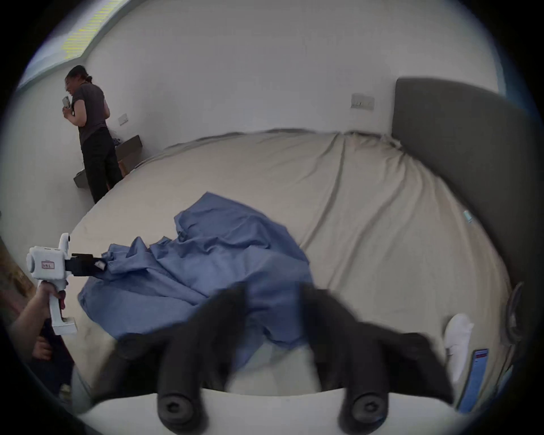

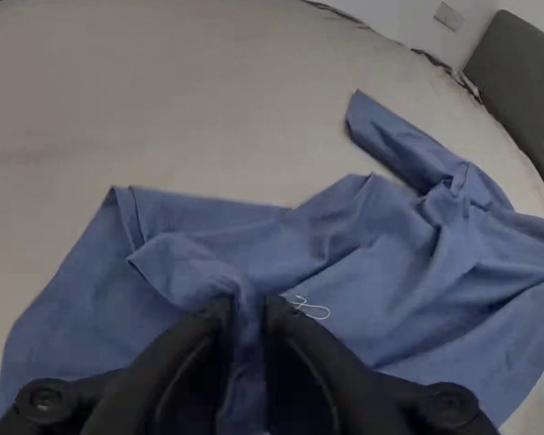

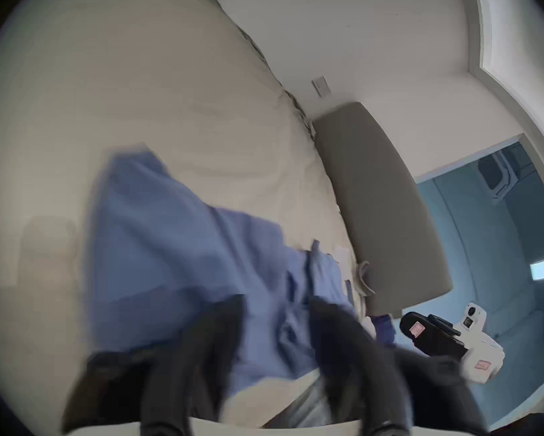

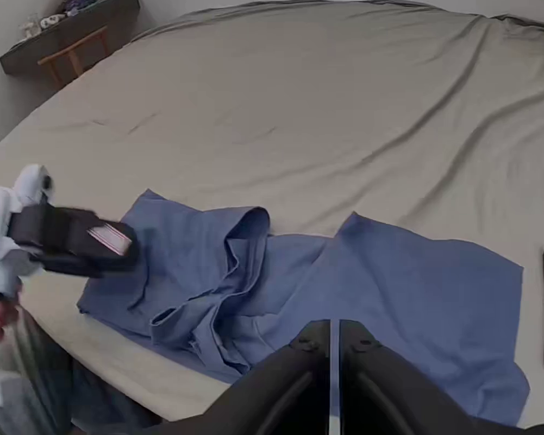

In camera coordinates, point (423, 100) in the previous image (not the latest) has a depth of one thousand three millimetres.
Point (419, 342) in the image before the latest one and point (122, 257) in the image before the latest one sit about three hundred fifty-three millimetres from each other.
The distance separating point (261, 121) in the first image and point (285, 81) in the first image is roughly three hundred forty-nine millimetres.
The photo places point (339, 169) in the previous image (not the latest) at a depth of one thousand one hundred seventy-four millimetres.
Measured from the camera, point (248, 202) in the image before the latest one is two hundred sixty millimetres away.
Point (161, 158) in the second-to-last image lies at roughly one hundred fifty-one millimetres from the camera.
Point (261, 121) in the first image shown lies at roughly one thousand fifty-seven millimetres from the camera.
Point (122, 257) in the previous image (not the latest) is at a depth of ninety-four millimetres.
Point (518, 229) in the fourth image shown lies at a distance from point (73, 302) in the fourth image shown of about five hundred fifty-one millimetres.
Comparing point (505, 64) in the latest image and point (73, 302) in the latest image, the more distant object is point (505, 64) in the latest image.
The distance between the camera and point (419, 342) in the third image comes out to one hundred seventy-six millimetres.
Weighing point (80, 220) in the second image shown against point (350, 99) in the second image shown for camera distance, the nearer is point (80, 220) in the second image shown.
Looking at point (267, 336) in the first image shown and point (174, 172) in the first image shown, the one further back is point (174, 172) in the first image shown.
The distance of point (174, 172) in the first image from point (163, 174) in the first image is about seventy millimetres.
